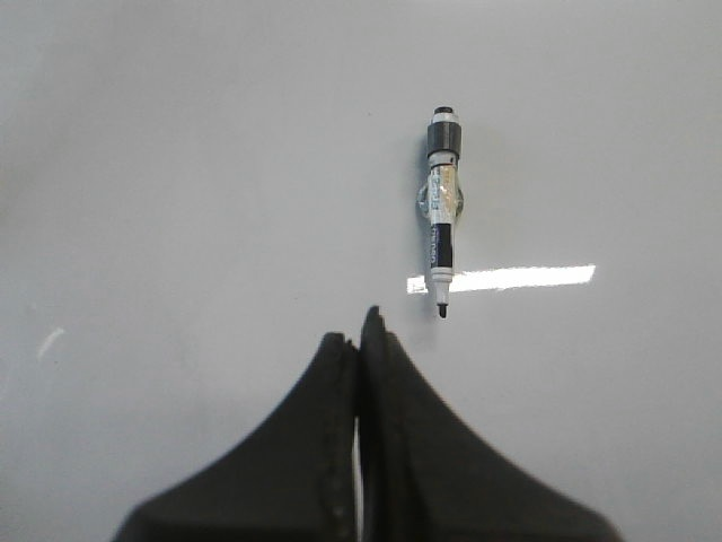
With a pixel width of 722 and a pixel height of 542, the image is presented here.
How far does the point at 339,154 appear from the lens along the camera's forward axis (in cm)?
38.0

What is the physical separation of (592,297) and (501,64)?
0.170 m

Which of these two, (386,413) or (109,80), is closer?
(386,413)

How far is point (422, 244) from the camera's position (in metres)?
0.370

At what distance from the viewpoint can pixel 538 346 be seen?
1.174ft

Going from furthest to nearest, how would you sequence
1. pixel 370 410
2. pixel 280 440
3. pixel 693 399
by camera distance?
pixel 693 399 > pixel 370 410 > pixel 280 440

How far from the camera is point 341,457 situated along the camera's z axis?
2.90 inches

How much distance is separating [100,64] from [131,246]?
0.132 m

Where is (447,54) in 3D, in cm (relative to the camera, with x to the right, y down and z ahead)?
(6.0, -13.4, 38.8)

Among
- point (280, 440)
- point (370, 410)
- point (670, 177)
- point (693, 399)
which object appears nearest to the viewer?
point (280, 440)

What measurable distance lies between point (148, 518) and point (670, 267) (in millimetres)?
382

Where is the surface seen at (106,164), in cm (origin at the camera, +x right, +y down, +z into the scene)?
(-17.4, -5.6, 38.0)

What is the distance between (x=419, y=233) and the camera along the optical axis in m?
0.371

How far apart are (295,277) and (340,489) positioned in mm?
305

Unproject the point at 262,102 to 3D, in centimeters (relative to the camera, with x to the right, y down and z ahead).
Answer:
(-6.9, -10.0, 38.5)

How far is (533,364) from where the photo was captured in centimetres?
35.6

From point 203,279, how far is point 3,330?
0.133 metres

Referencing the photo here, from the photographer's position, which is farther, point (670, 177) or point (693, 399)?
point (670, 177)

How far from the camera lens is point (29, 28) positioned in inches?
15.54

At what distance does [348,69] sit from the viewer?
388 millimetres

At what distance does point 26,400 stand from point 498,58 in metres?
0.387

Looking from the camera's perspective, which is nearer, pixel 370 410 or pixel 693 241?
pixel 370 410

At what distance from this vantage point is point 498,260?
1.205 feet
